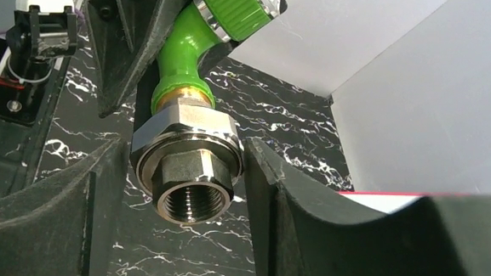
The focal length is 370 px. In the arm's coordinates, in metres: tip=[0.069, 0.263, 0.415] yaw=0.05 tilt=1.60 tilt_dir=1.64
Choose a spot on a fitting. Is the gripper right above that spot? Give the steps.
Fitting: at (185, 157)
Where the gripper would land: (183, 145)
Error right in the image ≈ -0.009 m
Error up in the image ≈ -0.020 m
Image right, in the arm's axes = (cos(yaw), sin(yaw)) = (cos(0.05), sin(0.05)) = (0.999, 0.050)
Image up, in the arm's axes = (-sin(yaw), cos(yaw)) = (-0.050, 0.999)
Move = error right · image right + error up · image up = -0.009 · (0.999, 0.050) + (-0.020) · (-0.050, 0.999) = (-0.008, -0.020) m
Goal = tip + move = (0.069, 0.263) + (-0.008, -0.020) = (0.061, 0.243) m
Distance to move = √((-0.008)² + (-0.020)²) = 0.022 m
Lined up (within 0.02 m)? 0.022 ≥ 0.02, so no
